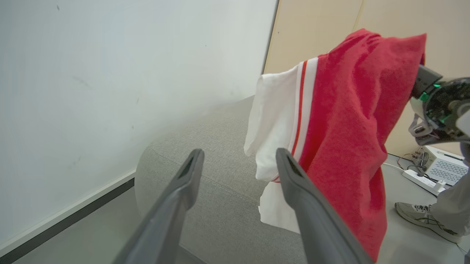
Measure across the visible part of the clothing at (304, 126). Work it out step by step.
True size ≈ 13.7 cm
Edges: (250, 115), (383, 144)
Apparent size = sqrt((383 - 250)^2 + (144 - 115)^2) = 136 px
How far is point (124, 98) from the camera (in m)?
0.568
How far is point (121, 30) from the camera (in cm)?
48.7
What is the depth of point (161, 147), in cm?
43.4
